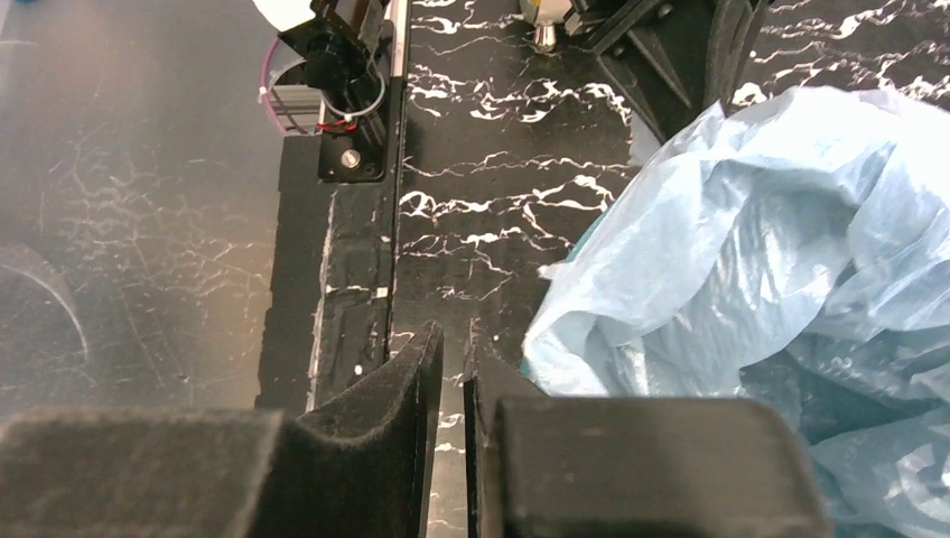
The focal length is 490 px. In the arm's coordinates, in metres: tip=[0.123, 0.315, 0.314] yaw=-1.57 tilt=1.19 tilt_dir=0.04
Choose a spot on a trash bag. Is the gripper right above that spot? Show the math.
Trash bag: pixel (750, 285)
Spot straight below the gripper: (489, 399)
Gap right in the image ≈ 0.131 m
Gap up in the image ≈ 0.035 m
Image right, in the arm's axes = (cos(yaw), sin(yaw)) = (cos(-1.57), sin(-1.57)) = (0.001, -1.000)
Image up, in the arm's axes = (-sin(yaw), cos(yaw)) = (1.000, 0.001)
Move = gap right * image right + gap up * image up = 0.131 * (0.001, -1.000) + 0.035 * (1.000, 0.001) = (0.035, -0.131) m
Goal = tip + move = (0.123, 0.315) + (0.035, -0.131) = (0.158, 0.184) m
Distance to move = sqrt(0.035^2 + (-0.131)^2) = 0.136 m
Lined up (within 0.02 m)? 0.136 >= 0.02, so no
